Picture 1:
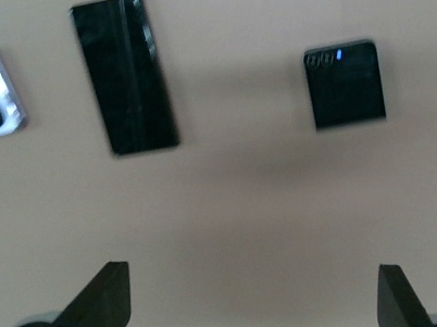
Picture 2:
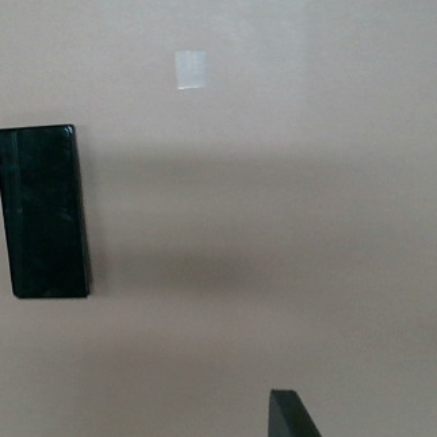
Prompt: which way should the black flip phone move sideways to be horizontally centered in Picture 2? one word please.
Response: right

